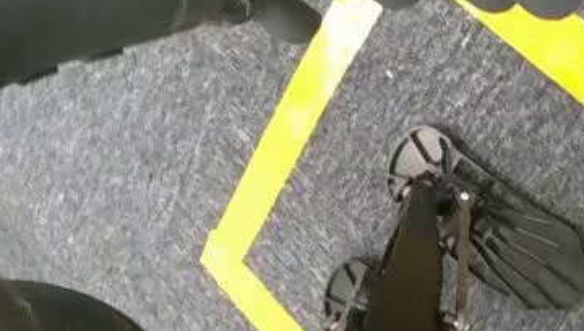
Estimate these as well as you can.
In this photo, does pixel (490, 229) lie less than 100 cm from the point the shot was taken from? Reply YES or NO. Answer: YES
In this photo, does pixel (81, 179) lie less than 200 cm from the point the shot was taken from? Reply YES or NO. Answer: YES
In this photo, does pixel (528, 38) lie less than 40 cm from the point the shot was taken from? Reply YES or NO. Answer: NO
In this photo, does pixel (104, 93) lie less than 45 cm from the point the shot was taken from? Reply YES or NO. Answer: NO
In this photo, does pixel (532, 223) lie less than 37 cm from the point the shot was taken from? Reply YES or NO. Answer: NO
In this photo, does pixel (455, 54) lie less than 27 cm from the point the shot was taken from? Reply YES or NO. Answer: NO
